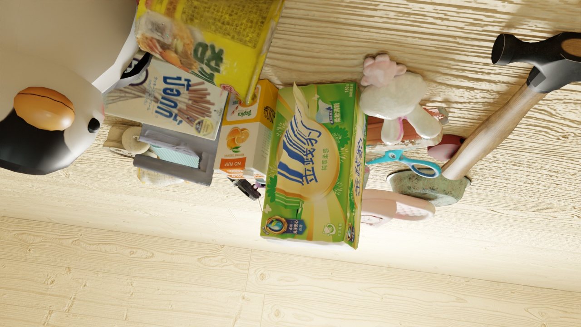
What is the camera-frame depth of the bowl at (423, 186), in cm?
80.9
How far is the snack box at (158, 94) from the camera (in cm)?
50.2
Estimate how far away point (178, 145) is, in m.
0.53
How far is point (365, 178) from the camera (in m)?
0.78
